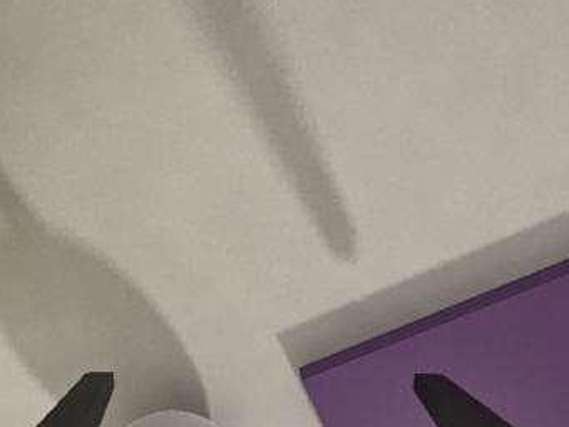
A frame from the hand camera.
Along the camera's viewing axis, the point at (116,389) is 129 millimetres out.
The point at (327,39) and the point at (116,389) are 111 millimetres apart.
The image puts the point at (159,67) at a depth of 117 millimetres.
